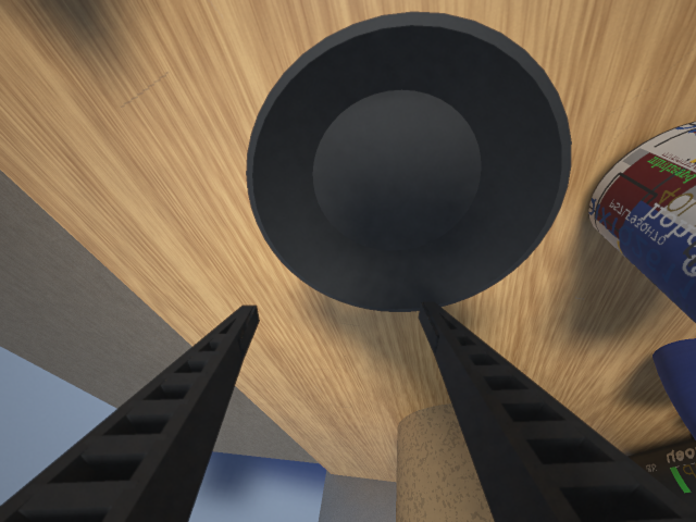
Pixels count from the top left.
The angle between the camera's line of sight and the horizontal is 49°.
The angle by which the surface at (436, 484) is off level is 89°.
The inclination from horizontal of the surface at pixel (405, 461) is 88°.
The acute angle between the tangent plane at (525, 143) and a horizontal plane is 59°.
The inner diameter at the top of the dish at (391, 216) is 11.6 cm.
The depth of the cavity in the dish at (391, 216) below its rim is 2.9 cm.
